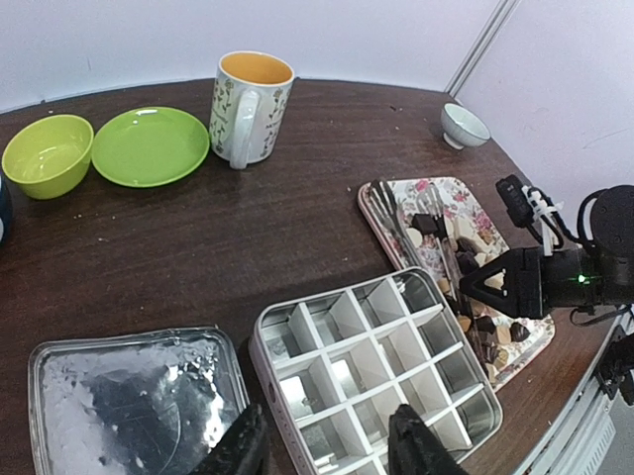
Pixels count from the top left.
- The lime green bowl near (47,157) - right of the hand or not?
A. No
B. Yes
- A
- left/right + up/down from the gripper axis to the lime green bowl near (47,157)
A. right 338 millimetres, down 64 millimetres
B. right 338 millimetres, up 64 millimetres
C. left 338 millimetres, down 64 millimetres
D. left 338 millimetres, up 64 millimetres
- D
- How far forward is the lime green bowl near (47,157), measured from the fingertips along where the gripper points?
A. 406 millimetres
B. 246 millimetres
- B
